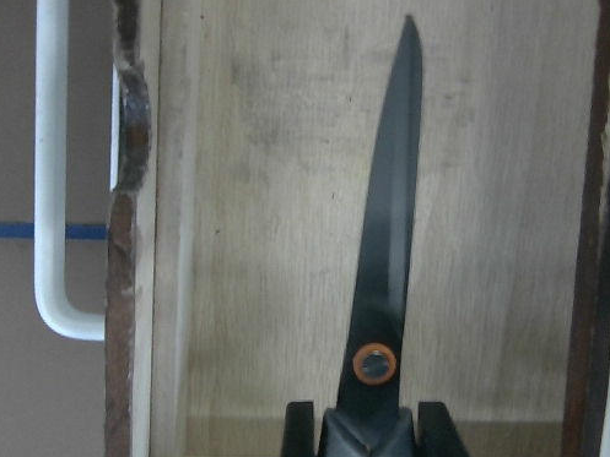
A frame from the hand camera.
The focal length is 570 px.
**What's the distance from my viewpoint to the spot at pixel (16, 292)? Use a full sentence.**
From the viewpoint of this photo, the spot at pixel (16, 292) is 36.6 centimeters away.

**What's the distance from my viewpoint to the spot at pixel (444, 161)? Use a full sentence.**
From the viewpoint of this photo, the spot at pixel (444, 161) is 26.7 centimeters away.

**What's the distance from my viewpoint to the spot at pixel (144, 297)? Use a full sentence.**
From the viewpoint of this photo, the spot at pixel (144, 297) is 20.9 centimeters away.

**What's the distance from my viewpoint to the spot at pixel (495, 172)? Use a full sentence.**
From the viewpoint of this photo, the spot at pixel (495, 172) is 26.9 centimeters away.

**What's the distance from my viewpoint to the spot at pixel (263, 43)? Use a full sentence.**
From the viewpoint of this photo, the spot at pixel (263, 43) is 25.6 centimeters away.

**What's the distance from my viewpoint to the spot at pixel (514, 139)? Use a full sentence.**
From the viewpoint of this photo, the spot at pixel (514, 139) is 26.7 centimeters away.

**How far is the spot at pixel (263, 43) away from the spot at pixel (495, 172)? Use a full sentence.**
As the crow flies, the spot at pixel (263, 43) to the spot at pixel (495, 172) is 12.4 centimeters.

